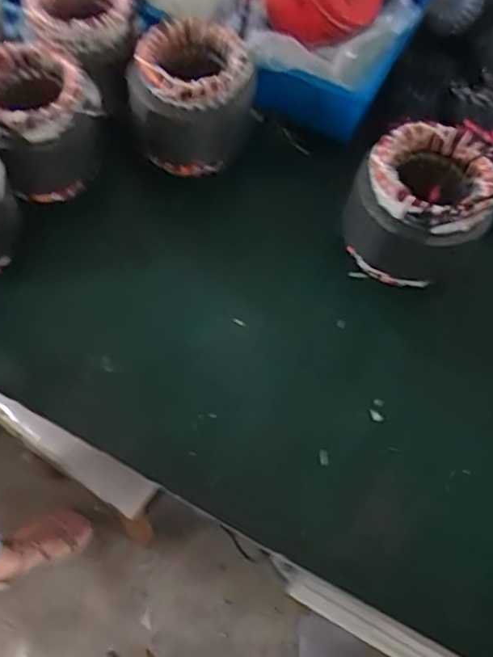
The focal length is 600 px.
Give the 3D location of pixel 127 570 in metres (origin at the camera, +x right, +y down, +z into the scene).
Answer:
(-0.255, 0.517, 1.265)

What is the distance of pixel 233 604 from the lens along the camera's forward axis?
4.074 ft

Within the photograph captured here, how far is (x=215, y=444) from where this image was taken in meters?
0.634

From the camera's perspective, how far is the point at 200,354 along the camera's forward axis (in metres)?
0.690

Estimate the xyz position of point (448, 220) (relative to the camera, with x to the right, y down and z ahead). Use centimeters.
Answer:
(19.3, -10.3, 59.8)

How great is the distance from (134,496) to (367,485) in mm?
380

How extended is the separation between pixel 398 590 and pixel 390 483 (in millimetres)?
103

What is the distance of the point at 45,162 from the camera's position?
2.428 ft

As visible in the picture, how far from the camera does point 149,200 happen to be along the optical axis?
80.4 centimetres

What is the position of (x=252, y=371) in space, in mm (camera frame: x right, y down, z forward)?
(6, 49, 683)

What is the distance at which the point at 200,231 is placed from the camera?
2.612 ft

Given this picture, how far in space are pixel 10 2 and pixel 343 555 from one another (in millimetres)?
835

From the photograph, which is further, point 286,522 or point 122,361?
point 122,361

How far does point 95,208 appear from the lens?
2.573ft

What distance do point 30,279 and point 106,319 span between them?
0.104m

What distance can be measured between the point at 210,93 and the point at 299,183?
171mm

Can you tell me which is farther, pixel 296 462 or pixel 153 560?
pixel 153 560

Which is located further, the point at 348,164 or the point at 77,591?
the point at 77,591

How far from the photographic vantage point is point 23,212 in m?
0.739

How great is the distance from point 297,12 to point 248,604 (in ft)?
3.540

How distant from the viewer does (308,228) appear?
0.778m

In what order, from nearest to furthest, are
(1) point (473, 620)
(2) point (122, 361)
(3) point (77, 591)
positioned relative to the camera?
(1) point (473, 620) < (2) point (122, 361) < (3) point (77, 591)

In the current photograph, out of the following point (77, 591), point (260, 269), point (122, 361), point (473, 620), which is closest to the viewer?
point (473, 620)
